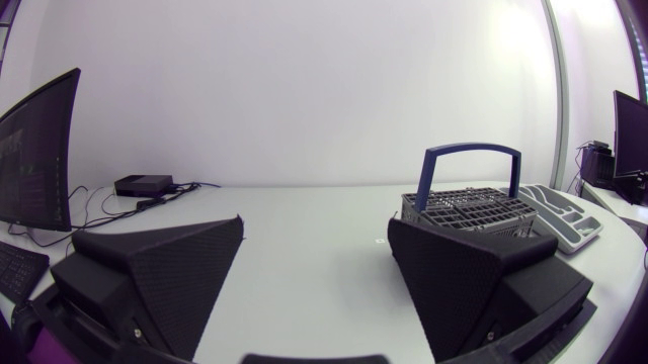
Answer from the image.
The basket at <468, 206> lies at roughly 0.294 m from the camera.
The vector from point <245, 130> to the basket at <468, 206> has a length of 0.700 m.
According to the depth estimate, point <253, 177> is 0.808 m from the camera.
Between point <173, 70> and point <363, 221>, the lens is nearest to point <363, 221>.
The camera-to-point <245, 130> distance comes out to 0.771 m.
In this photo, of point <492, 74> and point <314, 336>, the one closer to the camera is point <314, 336>.
